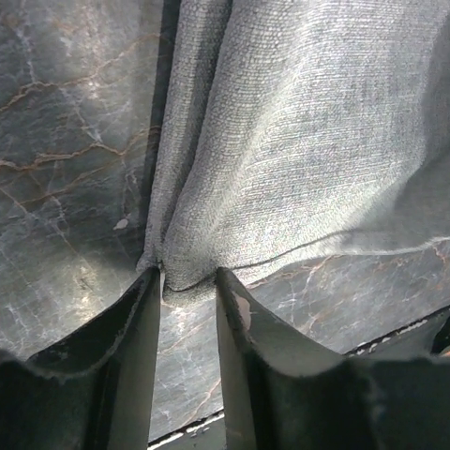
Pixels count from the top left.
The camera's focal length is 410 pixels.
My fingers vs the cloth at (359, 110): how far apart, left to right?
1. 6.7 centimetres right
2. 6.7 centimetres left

1

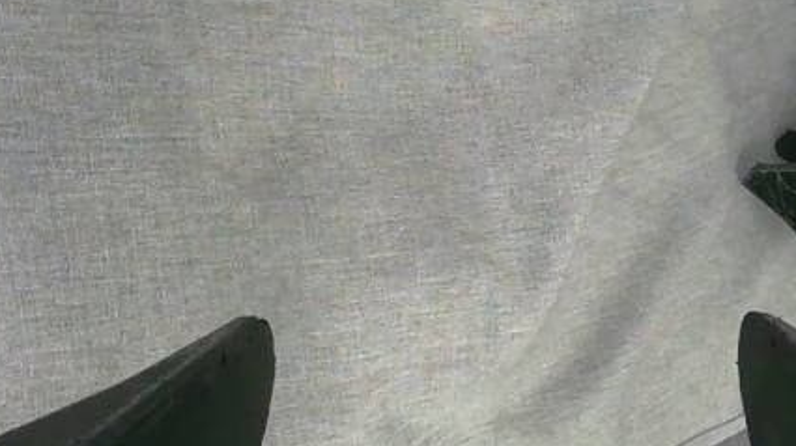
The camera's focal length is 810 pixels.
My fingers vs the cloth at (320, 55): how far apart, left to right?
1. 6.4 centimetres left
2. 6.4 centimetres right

1

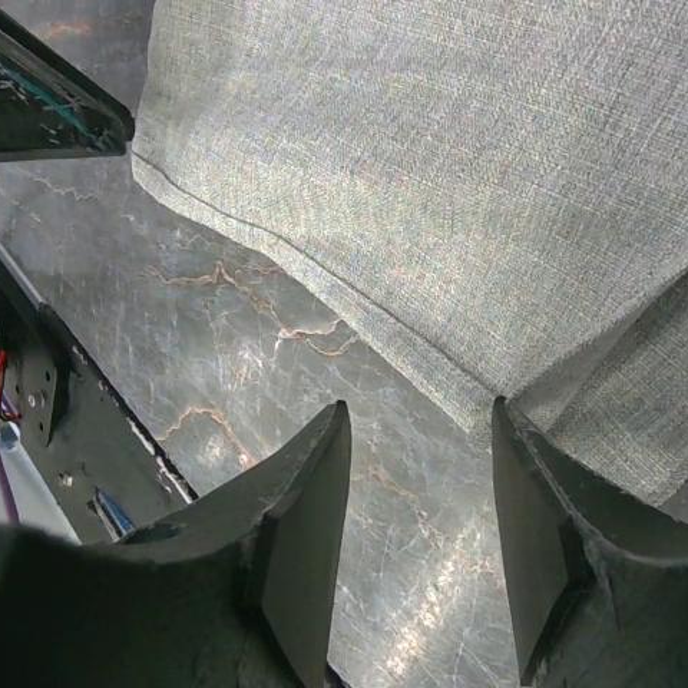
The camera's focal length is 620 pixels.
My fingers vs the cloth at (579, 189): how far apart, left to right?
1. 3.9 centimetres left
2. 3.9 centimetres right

2

